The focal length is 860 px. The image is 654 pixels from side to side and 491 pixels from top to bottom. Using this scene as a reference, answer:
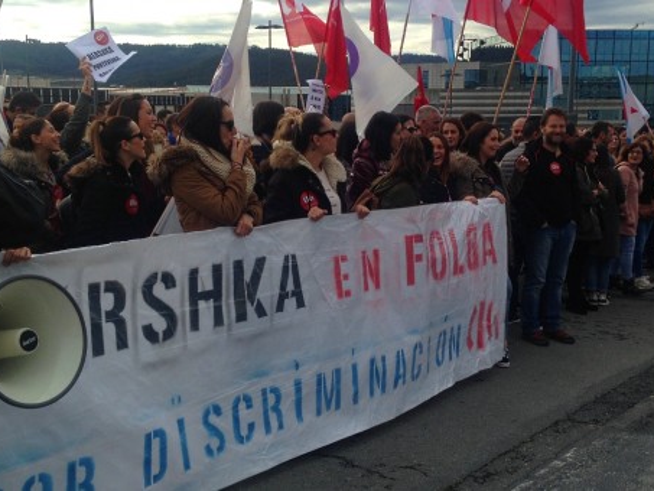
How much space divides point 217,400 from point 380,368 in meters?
1.25

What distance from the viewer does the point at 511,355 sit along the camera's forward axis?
649 centimetres

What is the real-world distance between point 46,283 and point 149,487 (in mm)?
1497

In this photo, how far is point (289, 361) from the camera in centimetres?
432

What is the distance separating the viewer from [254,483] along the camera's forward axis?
4.11 meters

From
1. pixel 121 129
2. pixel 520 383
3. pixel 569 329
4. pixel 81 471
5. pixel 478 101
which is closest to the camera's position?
pixel 81 471

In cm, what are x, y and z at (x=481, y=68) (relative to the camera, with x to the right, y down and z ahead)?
(1015, -1161, 5603)

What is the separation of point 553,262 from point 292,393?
10.8 ft

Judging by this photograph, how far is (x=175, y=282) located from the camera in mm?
3738

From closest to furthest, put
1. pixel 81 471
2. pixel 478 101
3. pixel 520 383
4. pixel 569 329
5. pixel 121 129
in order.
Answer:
1. pixel 81 471
2. pixel 121 129
3. pixel 520 383
4. pixel 569 329
5. pixel 478 101

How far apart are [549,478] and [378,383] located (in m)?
1.13

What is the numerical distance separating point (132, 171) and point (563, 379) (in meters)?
3.21

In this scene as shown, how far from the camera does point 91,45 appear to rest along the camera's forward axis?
8507mm

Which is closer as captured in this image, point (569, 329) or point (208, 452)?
point (208, 452)

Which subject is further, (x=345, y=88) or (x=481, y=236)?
(x=345, y=88)

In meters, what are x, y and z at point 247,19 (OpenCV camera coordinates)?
(-0.59, -1.69, 6.40)

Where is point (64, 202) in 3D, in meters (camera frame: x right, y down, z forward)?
(-1.49, -0.24, 4.86)

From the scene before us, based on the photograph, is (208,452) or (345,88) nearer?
(208,452)

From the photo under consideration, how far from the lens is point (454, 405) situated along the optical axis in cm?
533

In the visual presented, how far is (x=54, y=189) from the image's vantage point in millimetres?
5109

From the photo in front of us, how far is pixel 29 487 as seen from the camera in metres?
3.22

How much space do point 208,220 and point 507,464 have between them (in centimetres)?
195

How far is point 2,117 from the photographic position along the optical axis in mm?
7244
